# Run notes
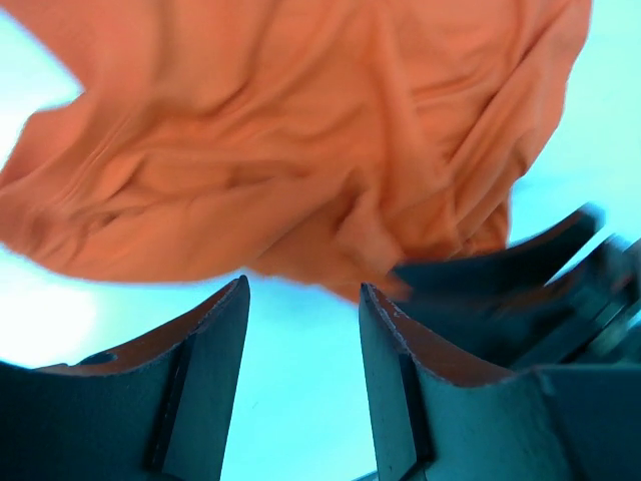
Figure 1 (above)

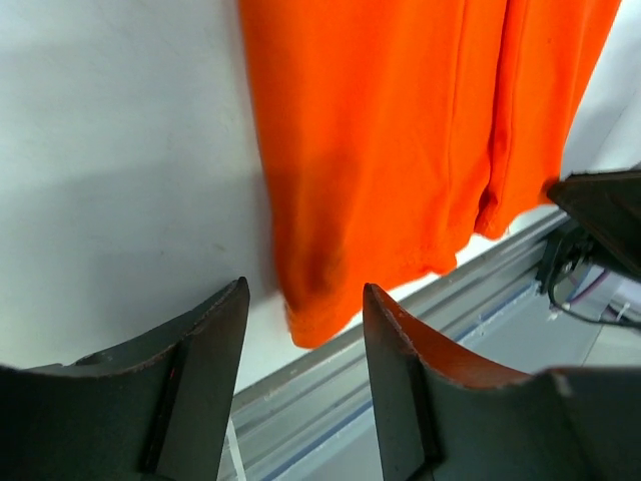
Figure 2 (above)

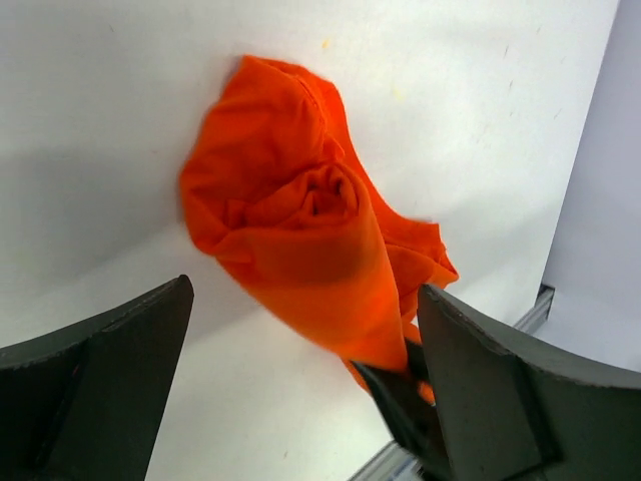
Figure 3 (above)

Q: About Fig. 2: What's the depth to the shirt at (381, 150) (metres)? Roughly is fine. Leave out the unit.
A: 0.16
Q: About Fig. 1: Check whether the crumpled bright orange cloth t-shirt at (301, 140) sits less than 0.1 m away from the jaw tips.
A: no
